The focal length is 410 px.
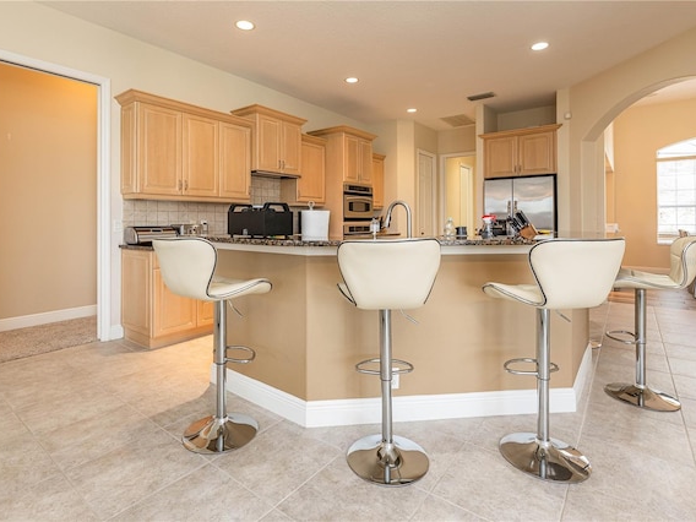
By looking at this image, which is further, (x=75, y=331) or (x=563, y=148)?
(x=563, y=148)

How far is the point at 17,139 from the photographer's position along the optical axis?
166 inches

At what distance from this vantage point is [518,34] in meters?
3.87

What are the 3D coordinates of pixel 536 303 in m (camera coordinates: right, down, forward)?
(0.82, 0.18, 1.79)

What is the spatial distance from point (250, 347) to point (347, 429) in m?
0.78

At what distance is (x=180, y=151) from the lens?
12.8 ft

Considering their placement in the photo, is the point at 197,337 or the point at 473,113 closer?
the point at 197,337

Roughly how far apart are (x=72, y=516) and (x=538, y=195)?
5879mm

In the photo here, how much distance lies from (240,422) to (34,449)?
97 cm

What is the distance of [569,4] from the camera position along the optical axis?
3.36m

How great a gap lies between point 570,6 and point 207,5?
2967 mm

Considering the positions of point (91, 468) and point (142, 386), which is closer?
point (91, 468)

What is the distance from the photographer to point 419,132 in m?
7.07

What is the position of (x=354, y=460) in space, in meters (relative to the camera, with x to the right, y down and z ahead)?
(0.03, 0.90, 1.84)

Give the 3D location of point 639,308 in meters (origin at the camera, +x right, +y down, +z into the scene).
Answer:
(1.88, 0.31, 2.69)

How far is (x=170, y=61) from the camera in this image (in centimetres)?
412

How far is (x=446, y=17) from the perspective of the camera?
3517 millimetres

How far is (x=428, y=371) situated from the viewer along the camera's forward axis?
228 cm

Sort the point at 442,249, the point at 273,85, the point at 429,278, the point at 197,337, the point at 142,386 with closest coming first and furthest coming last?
1. the point at 429,278
2. the point at 442,249
3. the point at 142,386
4. the point at 197,337
5. the point at 273,85

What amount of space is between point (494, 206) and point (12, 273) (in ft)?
20.0

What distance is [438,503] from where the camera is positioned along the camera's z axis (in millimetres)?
1574

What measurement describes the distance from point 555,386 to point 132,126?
3872mm

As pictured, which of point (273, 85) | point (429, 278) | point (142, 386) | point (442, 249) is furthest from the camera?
point (273, 85)
